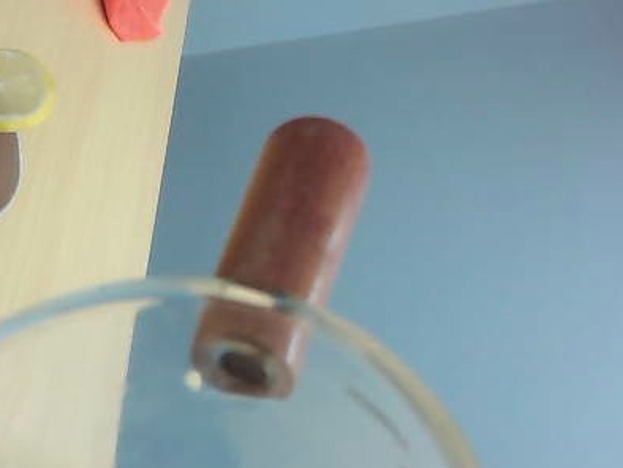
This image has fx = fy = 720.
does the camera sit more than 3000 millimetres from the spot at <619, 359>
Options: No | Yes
No

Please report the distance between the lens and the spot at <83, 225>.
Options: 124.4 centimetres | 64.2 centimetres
64.2 centimetres

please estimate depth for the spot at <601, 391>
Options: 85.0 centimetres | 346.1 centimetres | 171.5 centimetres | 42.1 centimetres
171.5 centimetres

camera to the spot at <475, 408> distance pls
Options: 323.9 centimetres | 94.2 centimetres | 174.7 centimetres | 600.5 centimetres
174.7 centimetres

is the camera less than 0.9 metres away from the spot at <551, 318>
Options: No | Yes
No

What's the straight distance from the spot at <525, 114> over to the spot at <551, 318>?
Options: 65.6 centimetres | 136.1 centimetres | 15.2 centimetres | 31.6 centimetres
65.6 centimetres

